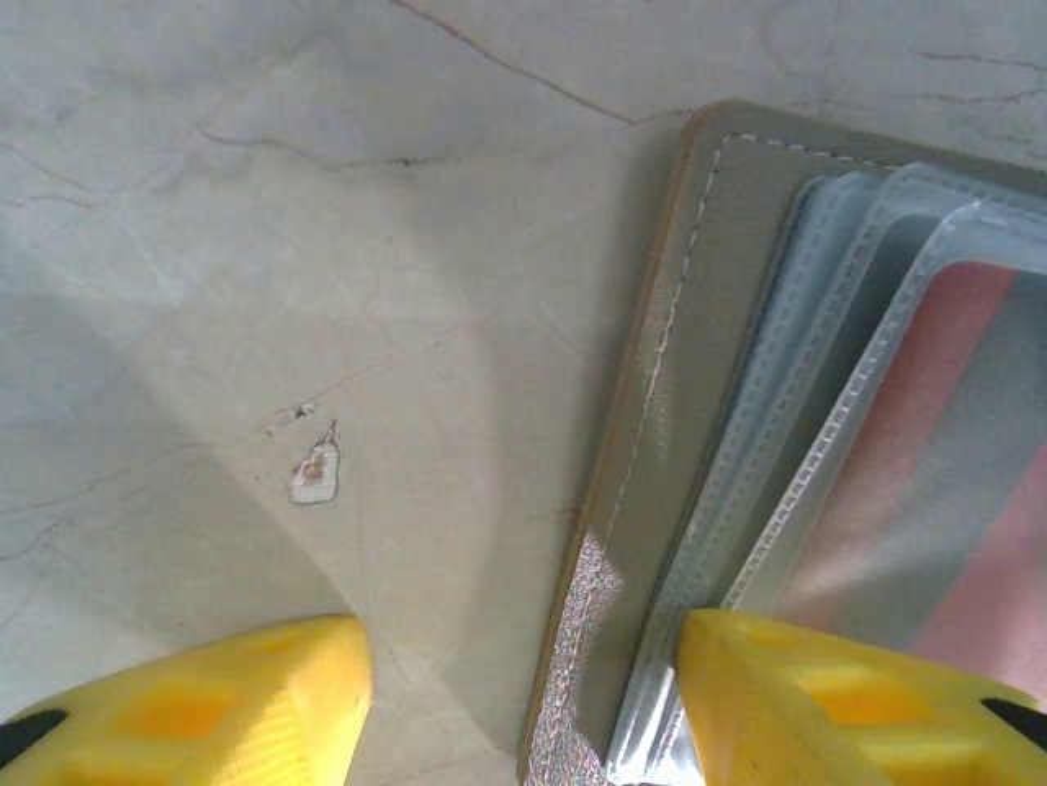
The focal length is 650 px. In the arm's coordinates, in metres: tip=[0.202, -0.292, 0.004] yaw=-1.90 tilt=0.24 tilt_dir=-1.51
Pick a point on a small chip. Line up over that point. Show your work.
Small chip: at (314, 475)
Where the gripper would land: (519, 638)
Gap right in the image ≈ -0.026 m
Gap up in the image ≈ 0.029 m
Image right, in the arm's axes = (cos(yaw), sin(yaw)) = (cos(-1.90), sin(-1.90)) = (-0.323, -0.946)
Image up, in the arm's axes = (-sin(yaw), cos(yaw)) = (0.946, -0.323)
Move = gap right * image right + gap up * image up = -0.026 * (-0.323, -0.946) + 0.029 * (0.946, -0.323) = (0.036, 0.015) m
Target = tip + move = (0.202, -0.292) + (0.036, 0.015) = (0.238, -0.277) m
Distance to move = sqrt(0.036^2 + 0.015^2) = 0.039 m
Lined up to begin with (within 0.02 m)? 0.039 >= 0.02, so no
